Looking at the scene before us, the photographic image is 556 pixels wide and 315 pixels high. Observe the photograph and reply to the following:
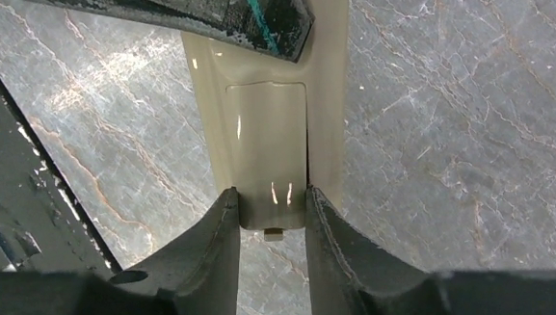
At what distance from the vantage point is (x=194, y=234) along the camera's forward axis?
3.90 inches

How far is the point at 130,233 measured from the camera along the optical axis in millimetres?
306

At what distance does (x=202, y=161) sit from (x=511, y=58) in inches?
9.06

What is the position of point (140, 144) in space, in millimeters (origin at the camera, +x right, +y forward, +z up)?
(-98, 295, 10)

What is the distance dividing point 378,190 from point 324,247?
8.69 inches

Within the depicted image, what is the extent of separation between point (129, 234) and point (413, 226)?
8.25 inches

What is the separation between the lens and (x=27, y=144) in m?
0.293

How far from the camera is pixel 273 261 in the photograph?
312mm

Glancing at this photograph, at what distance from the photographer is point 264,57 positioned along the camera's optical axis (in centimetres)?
11.5

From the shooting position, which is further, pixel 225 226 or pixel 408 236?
pixel 408 236

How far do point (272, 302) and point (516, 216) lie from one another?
194mm

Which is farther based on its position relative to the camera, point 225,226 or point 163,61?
point 163,61

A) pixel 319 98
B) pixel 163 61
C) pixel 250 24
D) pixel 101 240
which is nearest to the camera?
pixel 250 24

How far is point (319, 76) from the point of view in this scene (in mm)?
122

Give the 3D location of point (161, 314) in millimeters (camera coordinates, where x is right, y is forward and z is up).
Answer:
(-13, 48, -18)

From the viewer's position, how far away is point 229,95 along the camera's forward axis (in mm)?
122

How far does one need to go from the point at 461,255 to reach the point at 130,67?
0.277 m

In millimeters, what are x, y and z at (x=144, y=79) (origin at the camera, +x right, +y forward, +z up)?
(-93, 288, 54)

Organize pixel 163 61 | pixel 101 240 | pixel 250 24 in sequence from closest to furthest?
pixel 250 24, pixel 163 61, pixel 101 240

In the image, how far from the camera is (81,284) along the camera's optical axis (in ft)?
0.116

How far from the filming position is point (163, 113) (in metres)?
0.292
